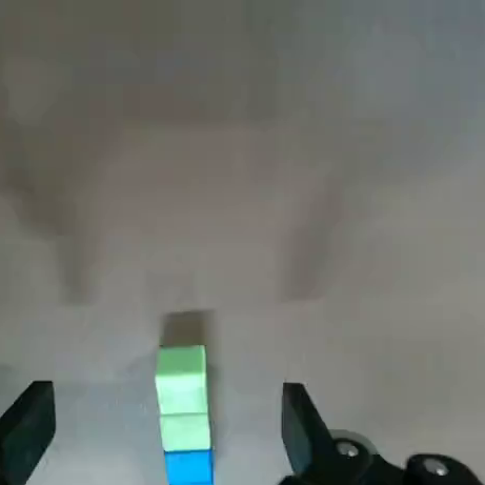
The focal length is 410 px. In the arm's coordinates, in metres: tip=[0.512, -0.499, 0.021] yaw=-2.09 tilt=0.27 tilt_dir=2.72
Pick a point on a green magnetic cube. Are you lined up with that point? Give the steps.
Green magnetic cube: pixel (181, 377)
Going straight down, the gripper lands at: (171, 383)
Offset right in the image ≈ 0.004 m
Offset up in the image ≈ 0.003 m
Image right, in the arm's axes = (cos(yaw), sin(yaw)) = (cos(-2.09), sin(-2.09)) = (-0.496, -0.868)
Image up, in the arm's axes = (-sin(yaw), cos(yaw)) = (0.868, -0.496)
Move = offset right × image right + offset up × image up = 0.004 × (-0.496, -0.868) + 0.003 × (0.868, -0.496) = (0.001, -0.005) m
New position = tip + move = (0.512, -0.499) + (0.001, -0.005) = (0.513, -0.504) m
Length of the move = √(0.001² + (-0.005)²) = 0.005 m
Lined up (within 0.02 m)? 0.005 < 0.02, so yes
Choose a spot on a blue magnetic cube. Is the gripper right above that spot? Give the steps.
Blue magnetic cube: pixel (190, 471)
Going straight down, the gripper lands at: (171, 383)
Offset right in the image ≈ 0.008 m
Offset up in the image ≈ -0.048 m
Image right, in the arm's axes = (cos(yaw), sin(yaw)) = (cos(-2.09), sin(-2.09)) = (-0.496, -0.868)
Image up, in the arm's axes = (-sin(yaw), cos(yaw)) = (0.868, -0.496)
Move = offset right × image right + offset up × image up = 0.008 × (-0.496, -0.868) + (-0.048) × (0.868, -0.496) = (-0.046, 0.017) m
New position = tip + move = (0.512, -0.499) + (-0.046, 0.017) = (0.466, -0.482) m
Length of the move = √((-0.046)² + 0.017²) = 0.049 m
Lined up (within 0.02 m)? 0.049 ≥ 0.02, so no
